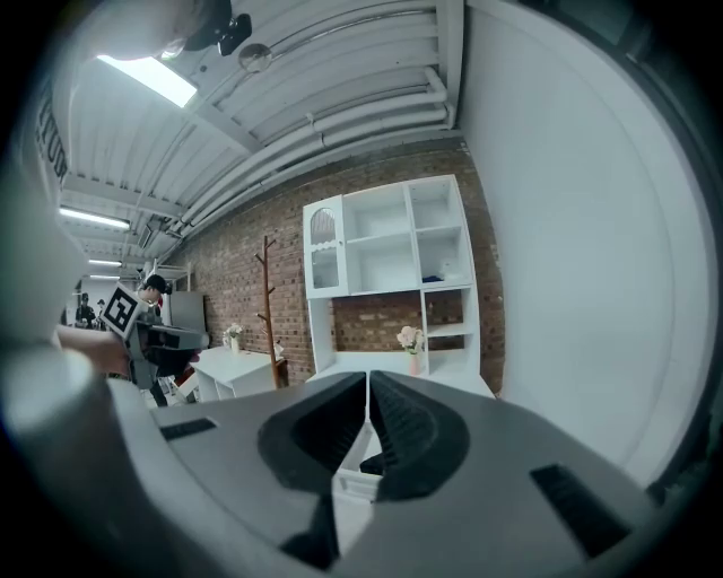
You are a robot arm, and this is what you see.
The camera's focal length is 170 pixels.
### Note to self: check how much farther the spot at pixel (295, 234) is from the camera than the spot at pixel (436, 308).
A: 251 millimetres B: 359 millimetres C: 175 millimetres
B

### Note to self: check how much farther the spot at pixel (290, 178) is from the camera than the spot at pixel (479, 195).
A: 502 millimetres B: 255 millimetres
A

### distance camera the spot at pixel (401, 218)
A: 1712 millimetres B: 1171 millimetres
B

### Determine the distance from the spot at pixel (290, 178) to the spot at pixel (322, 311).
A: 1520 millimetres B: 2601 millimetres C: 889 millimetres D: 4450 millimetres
A

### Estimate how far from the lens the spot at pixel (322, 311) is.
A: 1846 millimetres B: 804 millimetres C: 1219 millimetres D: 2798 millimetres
C

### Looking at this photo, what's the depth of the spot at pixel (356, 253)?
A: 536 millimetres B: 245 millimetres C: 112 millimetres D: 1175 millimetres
D

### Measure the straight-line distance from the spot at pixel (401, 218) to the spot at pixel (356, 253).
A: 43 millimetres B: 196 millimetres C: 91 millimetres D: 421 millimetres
D

